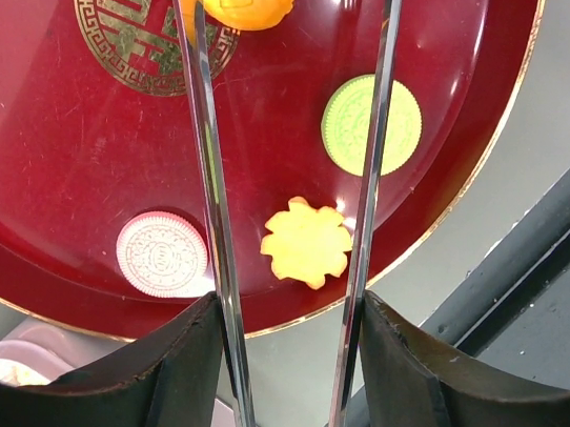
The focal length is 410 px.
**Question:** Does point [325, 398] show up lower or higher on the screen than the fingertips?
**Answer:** Lower

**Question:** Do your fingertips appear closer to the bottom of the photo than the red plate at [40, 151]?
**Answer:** Yes

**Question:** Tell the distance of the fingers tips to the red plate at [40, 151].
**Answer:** About 14.0 cm

